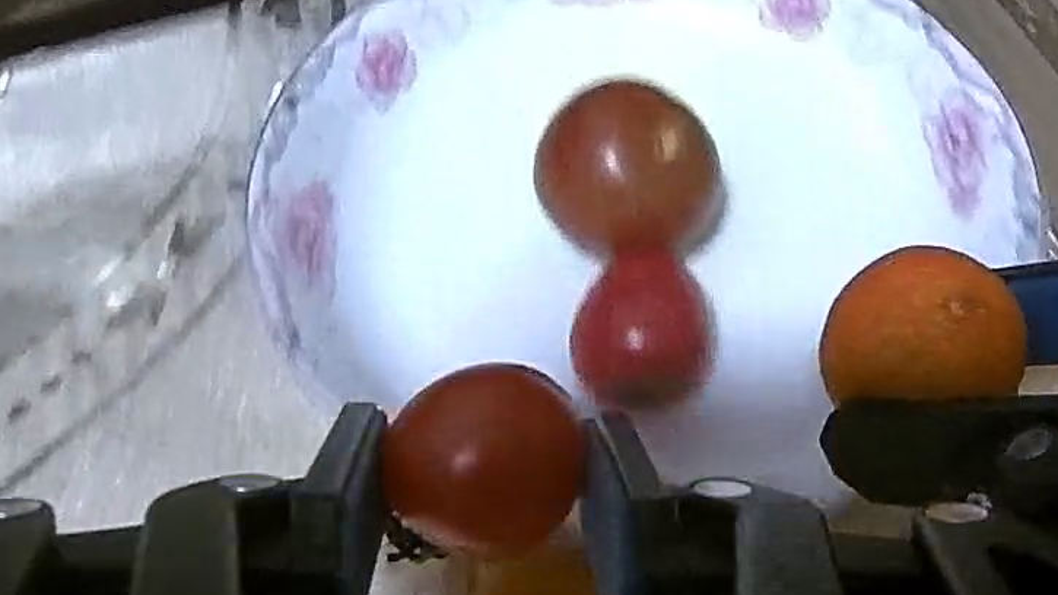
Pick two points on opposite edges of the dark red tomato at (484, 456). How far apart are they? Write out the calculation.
Physical size ≈ 2.7 cm
Endpoints: (484, 365), (484, 557)
Size in pixels = 557 - 365 = 192 px
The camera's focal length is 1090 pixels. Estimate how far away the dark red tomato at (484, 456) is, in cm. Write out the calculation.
Distance = focal length * physical size / size in pixels = 1090 * 2.7 / 192 = 15.3 cm
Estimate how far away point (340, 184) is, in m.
0.263
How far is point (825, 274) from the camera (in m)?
0.252
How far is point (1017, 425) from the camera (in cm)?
13.4
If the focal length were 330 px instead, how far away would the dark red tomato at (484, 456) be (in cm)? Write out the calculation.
Distance = focal length * physical size / size in pixels = 330 * 2.7 / 192 = 4.6 cm
